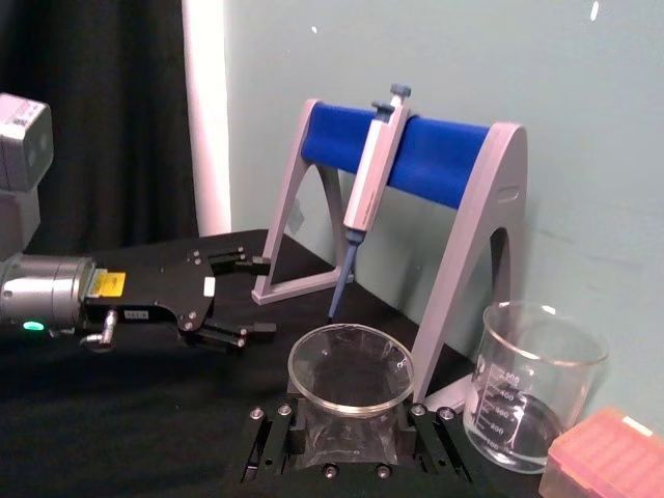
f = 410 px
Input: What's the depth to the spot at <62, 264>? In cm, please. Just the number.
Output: 31.4
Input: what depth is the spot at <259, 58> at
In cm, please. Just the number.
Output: 81.3
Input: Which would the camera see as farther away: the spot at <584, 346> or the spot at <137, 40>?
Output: spot at <137, 40>
